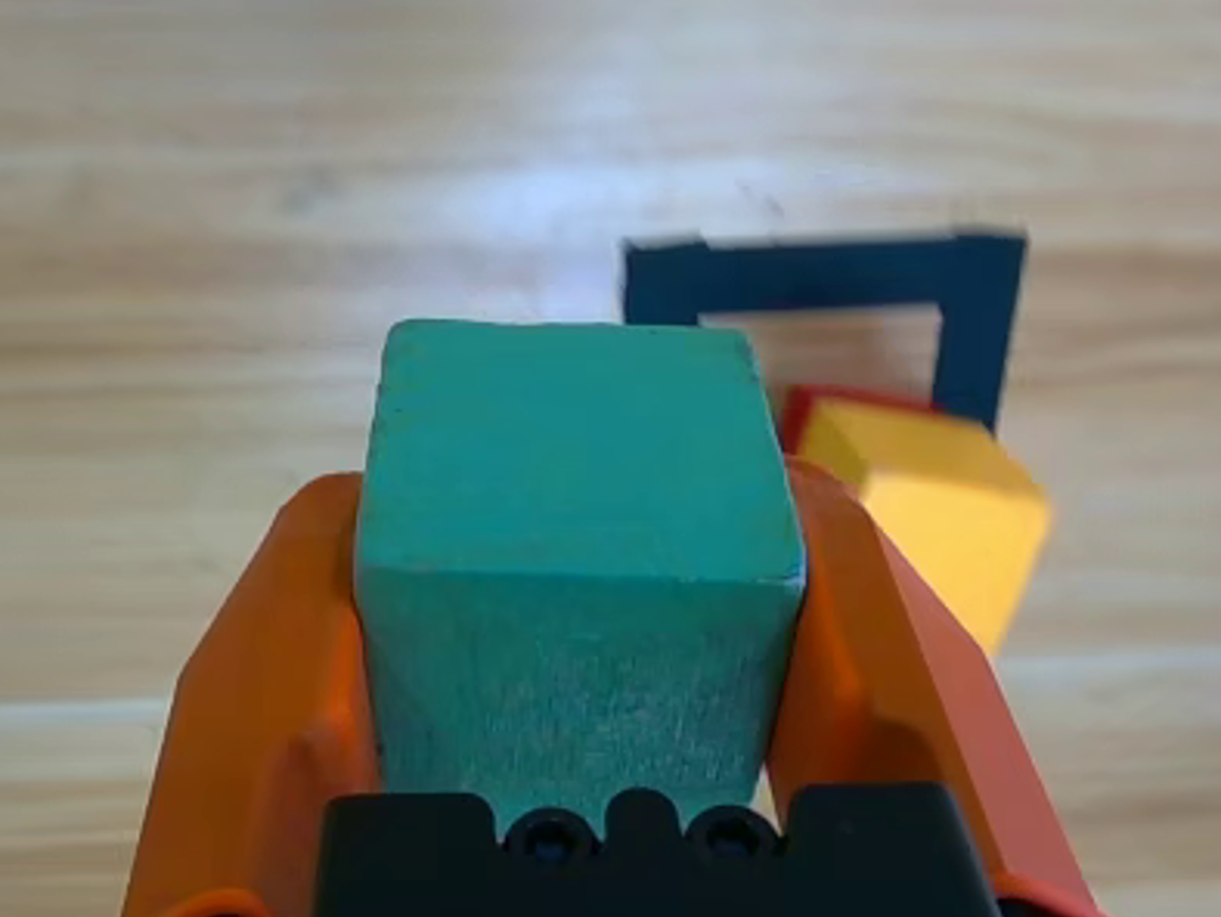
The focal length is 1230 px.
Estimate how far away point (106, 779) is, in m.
0.363
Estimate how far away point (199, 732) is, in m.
0.100
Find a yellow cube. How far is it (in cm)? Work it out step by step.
Position in the image: (965, 512)
Edge pixels: (851, 400), (1026, 580)
Size in the image = sqrt((1026 - 851)**2 + (580 - 400)**2) = 251 px
Real size ~ 5.5 cm
Distance from the camera = focal length * real size / size in the image = 1230 * 5.5 / 251 = 27.0 cm
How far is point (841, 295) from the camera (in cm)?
31.1
